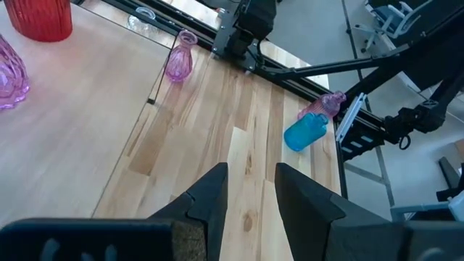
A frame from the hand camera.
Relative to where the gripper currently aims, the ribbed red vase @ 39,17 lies 22.3 centimetres to the left and 8.7 centimetres up.
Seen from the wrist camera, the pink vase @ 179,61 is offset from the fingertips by 12.4 centimetres to the left.
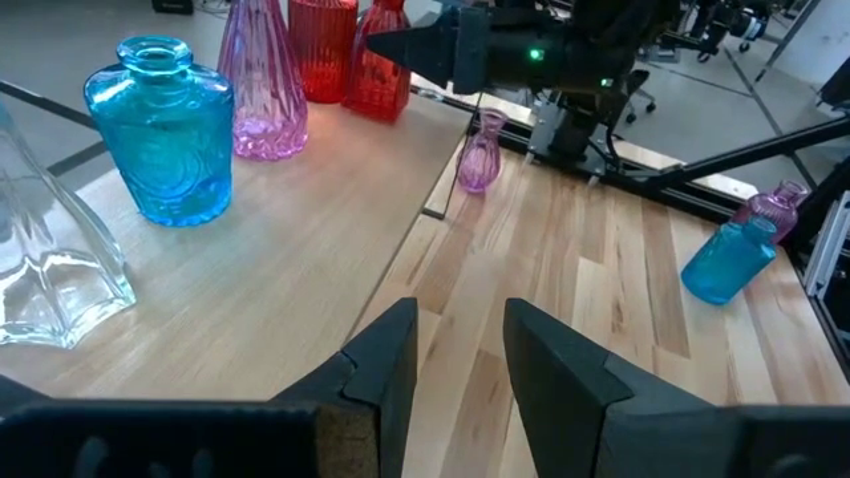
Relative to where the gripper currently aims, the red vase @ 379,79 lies 5.3 centimetres to the left and 6.2 centimetres up.
